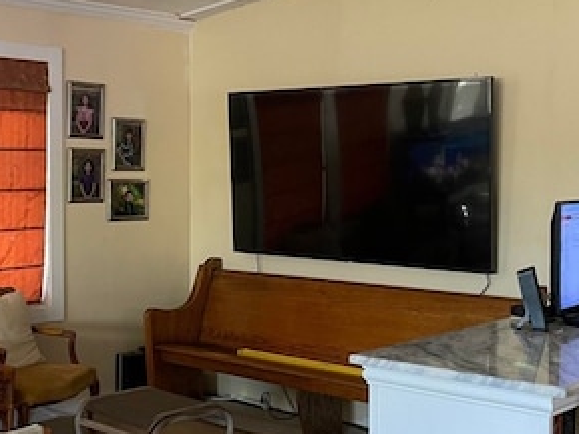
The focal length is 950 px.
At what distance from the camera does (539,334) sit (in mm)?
3378

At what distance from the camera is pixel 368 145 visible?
514cm

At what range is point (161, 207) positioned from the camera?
6092mm

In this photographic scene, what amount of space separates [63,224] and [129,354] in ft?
2.99

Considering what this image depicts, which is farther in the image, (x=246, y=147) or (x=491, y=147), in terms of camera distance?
(x=246, y=147)

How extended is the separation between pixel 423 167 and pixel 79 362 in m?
2.28

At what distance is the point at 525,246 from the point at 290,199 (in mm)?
1437

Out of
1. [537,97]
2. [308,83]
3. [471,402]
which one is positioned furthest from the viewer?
[308,83]

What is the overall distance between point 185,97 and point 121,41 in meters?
0.62

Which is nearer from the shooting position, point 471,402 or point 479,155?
point 471,402

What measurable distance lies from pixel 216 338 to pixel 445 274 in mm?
1576

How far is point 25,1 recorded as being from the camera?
5230 millimetres

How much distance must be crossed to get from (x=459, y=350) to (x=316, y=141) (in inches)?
98.0

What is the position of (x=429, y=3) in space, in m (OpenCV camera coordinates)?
(0.72, -1.11, 5.05)

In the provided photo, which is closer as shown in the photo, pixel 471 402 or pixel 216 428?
pixel 471 402

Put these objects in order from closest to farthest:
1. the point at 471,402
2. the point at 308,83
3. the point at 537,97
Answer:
the point at 471,402, the point at 537,97, the point at 308,83

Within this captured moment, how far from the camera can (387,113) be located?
5.06m

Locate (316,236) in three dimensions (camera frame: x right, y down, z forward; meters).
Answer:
(0.15, 0.11, 5.45)

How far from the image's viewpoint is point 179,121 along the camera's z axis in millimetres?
6193

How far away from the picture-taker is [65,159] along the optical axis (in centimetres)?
550

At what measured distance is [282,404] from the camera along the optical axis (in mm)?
5746

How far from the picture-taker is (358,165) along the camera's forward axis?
17.0 feet

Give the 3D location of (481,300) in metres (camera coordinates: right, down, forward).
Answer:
(0.94, 0.42, 4.77)
